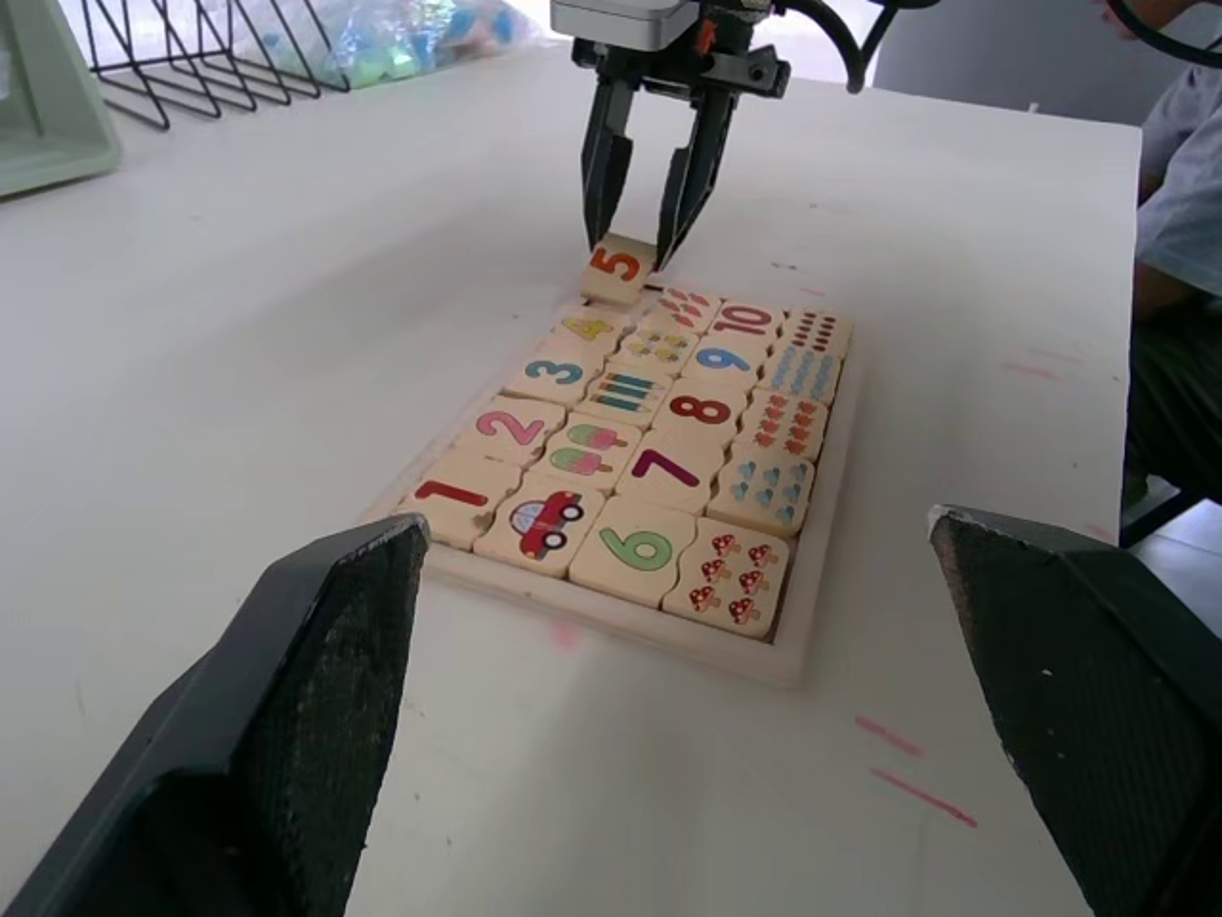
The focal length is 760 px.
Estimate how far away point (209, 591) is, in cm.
19.2
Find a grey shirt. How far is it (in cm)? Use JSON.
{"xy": [1180, 134], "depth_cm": 80.8}
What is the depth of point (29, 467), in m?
0.226
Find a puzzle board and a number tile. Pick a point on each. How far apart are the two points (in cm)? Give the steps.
Puzzle board: pixel (617, 488), depth ≈ 22.7 cm
Number tile: pixel (638, 539), depth ≈ 21.1 cm
Offset across the image ≈ 1.5 cm
Depth offset = 22.7 - 21.1 = 1.6 cm
Total distance = √(offset across the image² + depth offset²) = √(1.5² + 1.6²) = 2.2 cm
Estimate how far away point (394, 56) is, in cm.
63.8
